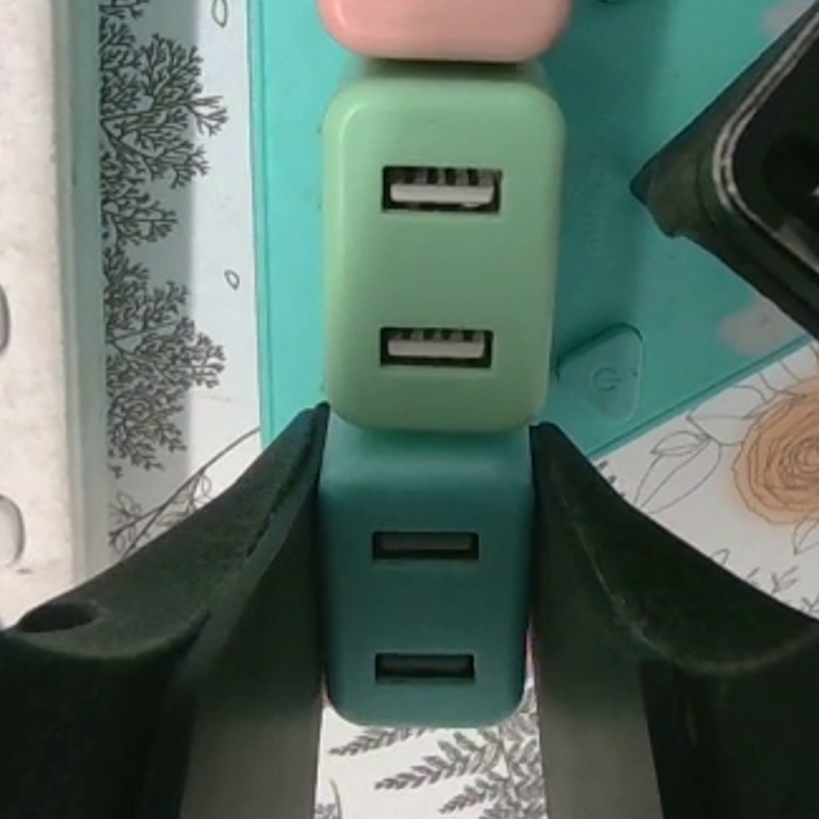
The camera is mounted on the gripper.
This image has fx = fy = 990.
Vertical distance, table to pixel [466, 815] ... 0 centimetres.
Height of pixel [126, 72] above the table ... 0 centimetres.
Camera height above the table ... 18 centimetres.
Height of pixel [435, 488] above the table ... 9 centimetres.
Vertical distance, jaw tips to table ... 5 centimetres.
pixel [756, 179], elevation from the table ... 12 centimetres.
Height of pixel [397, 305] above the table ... 8 centimetres.
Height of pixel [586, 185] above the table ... 4 centimetres.
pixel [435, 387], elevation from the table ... 8 centimetres.
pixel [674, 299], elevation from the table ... 5 centimetres.
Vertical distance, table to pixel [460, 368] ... 8 centimetres.
